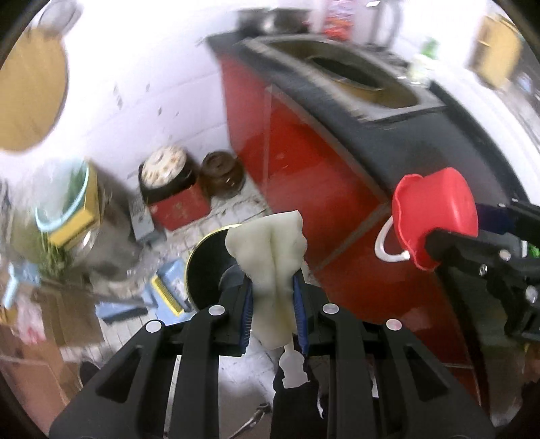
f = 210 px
distance from camera to pixel (x=315, y=279)?
1. 33.4 in 2. 54.1 in
1
Work out how far pixel (x=138, y=138) is from the camera's viewpoint.
1. 17.1 in 2. 28.8 in
2
Does pixel (x=415, y=366) or pixel (x=420, y=77) sit farther from the camera?
1. pixel (x=415, y=366) 2. pixel (x=420, y=77)
2
I want the depth gap: how far behind pixel (x=431, y=111) is pixel (x=234, y=68)?
1. 32.0 in 2. 7.8 in 3. 15.8 in
2
I want to know how far pixel (x=225, y=379) is from the camera.
1. 27.7 in 2. 39.8 in
1
